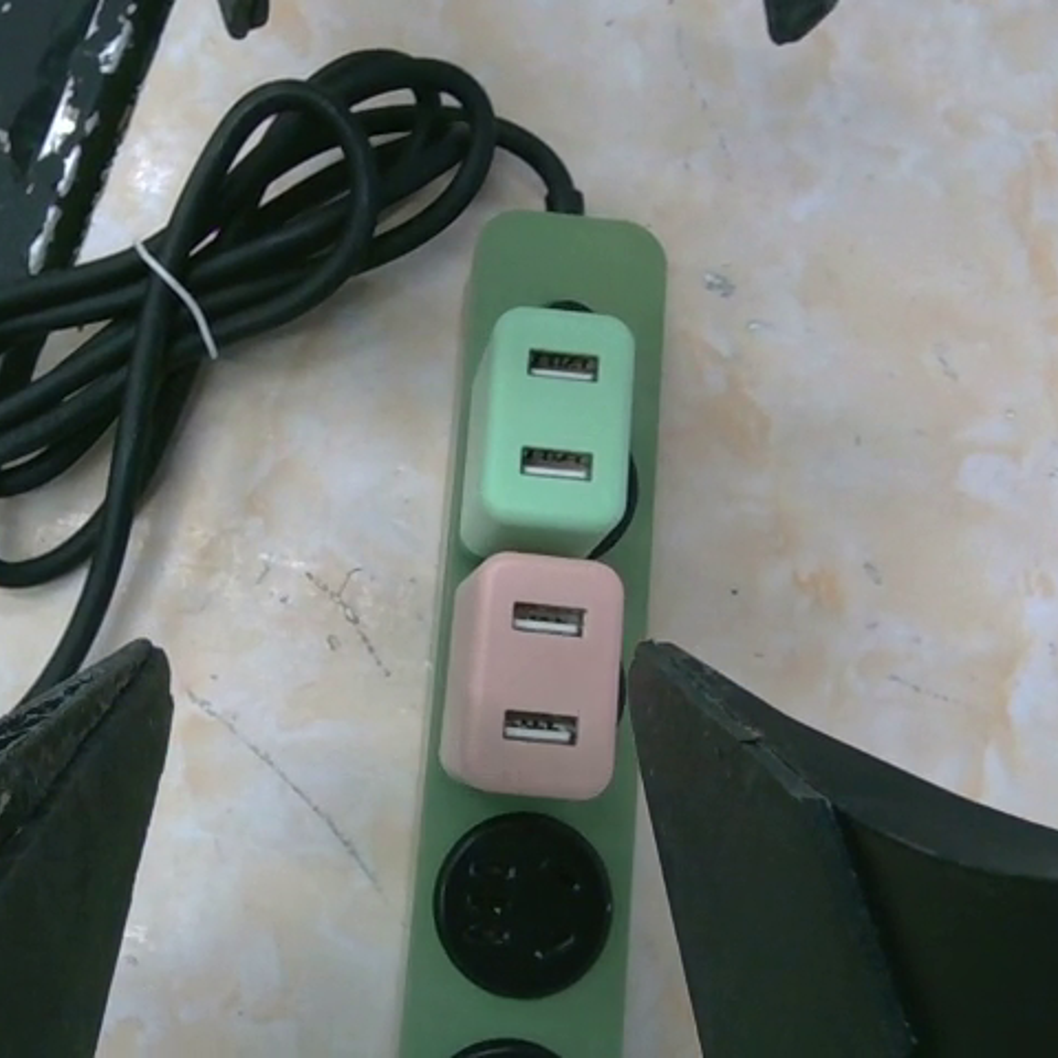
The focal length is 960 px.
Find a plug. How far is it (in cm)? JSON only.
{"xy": [549, 395], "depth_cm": 16.6}
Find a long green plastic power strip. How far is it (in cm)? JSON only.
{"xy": [549, 258], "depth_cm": 22.2}
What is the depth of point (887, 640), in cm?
23.9
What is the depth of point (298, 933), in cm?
22.1
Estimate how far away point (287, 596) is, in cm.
23.5
